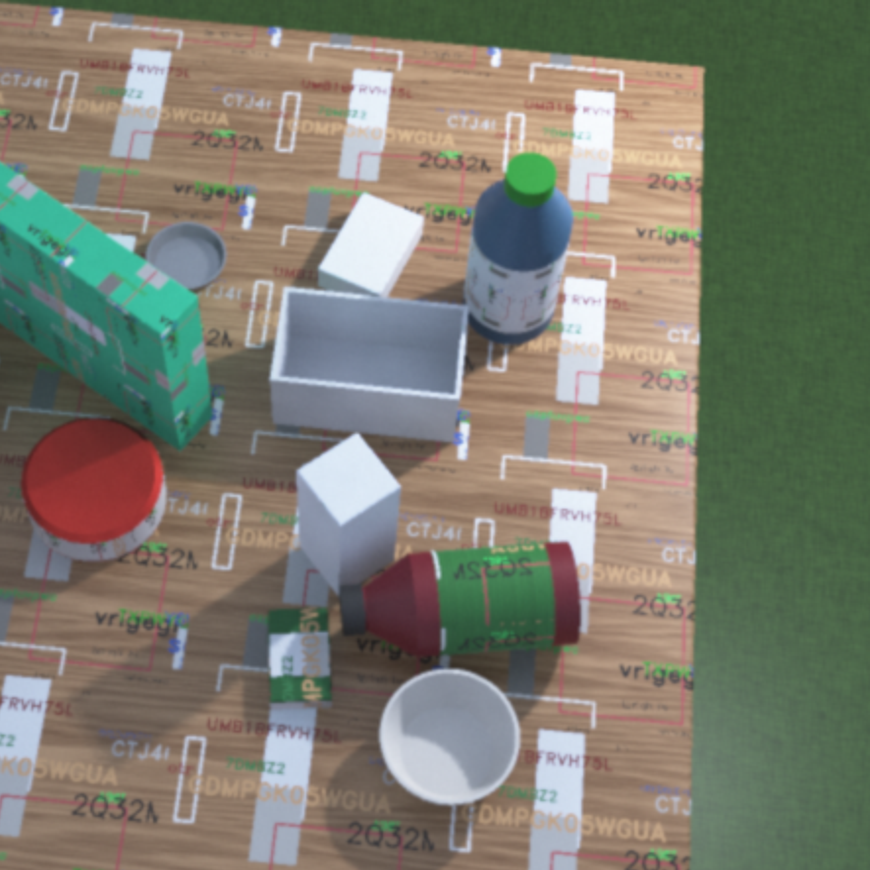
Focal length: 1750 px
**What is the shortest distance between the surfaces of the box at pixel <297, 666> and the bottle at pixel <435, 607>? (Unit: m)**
approximately 0.007 m

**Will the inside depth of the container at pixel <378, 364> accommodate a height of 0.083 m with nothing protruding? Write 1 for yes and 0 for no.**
0

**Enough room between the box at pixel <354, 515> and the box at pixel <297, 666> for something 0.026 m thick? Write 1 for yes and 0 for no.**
0

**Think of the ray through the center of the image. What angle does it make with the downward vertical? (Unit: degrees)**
approximately 28°

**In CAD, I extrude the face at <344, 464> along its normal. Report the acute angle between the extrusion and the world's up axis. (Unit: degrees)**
approximately 0°

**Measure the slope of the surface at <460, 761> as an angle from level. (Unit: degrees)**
approximately 0°

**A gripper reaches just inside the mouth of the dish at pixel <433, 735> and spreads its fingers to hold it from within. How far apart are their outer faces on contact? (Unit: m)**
approximately 0.075 m

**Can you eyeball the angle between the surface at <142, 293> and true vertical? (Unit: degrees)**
approximately 90°

